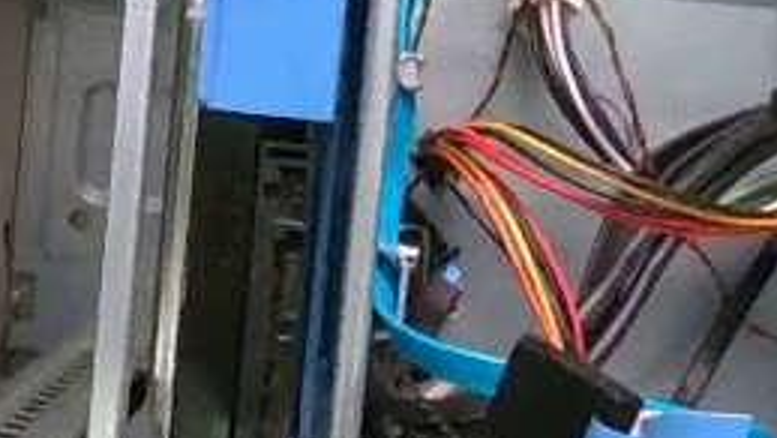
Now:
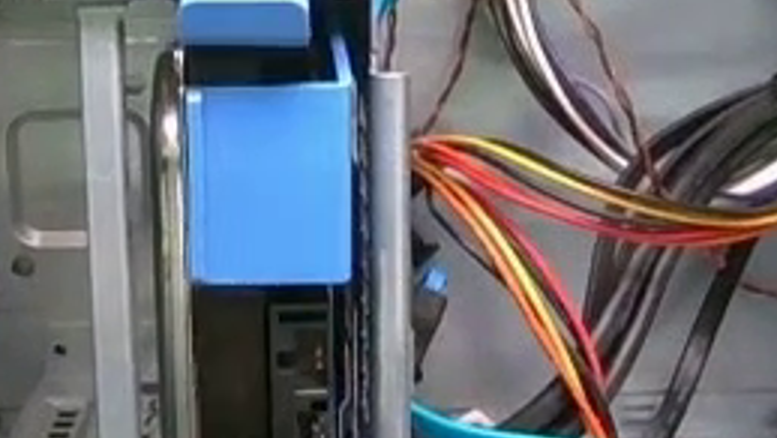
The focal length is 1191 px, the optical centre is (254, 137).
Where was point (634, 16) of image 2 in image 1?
[663, 61]
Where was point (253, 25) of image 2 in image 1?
out of view
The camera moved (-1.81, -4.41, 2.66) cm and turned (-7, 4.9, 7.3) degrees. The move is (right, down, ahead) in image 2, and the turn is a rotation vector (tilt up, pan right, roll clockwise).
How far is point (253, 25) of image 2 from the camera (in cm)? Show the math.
Match in image 1: out of view, so can't triangulate
Depth: about 14.6 cm
